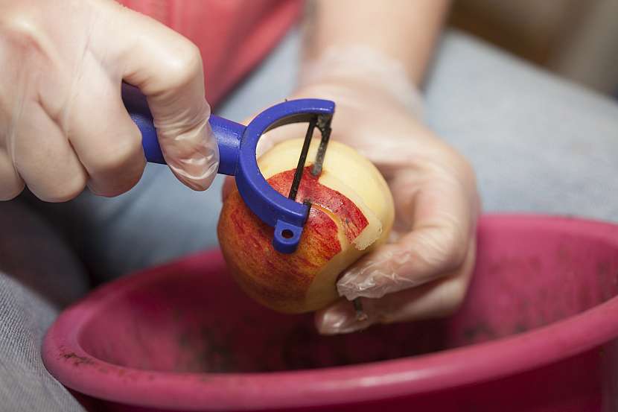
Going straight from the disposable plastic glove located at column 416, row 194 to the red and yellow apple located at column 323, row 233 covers 8.0 centimeters.
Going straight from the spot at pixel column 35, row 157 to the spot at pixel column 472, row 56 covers 32.5 centimeters.
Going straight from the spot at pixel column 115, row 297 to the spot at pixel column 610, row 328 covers 21.6 centimeters.
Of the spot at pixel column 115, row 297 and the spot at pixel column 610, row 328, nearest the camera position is the spot at pixel column 610, row 328.
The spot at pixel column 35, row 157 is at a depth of 35.4 centimeters.
